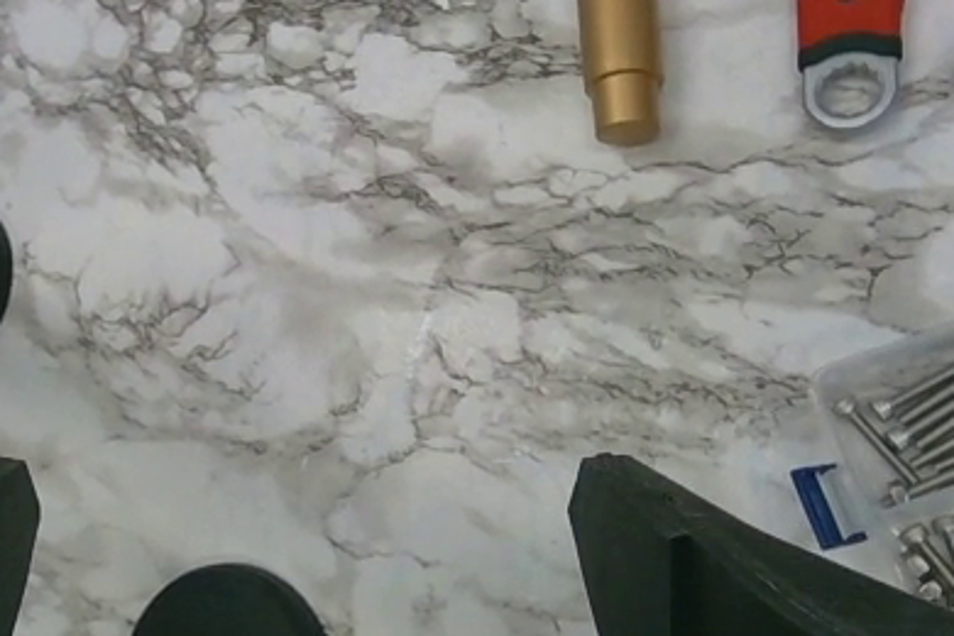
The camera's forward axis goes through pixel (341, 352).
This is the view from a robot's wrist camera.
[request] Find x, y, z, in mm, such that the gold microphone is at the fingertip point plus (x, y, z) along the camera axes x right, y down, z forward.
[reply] (120, -131, 221)
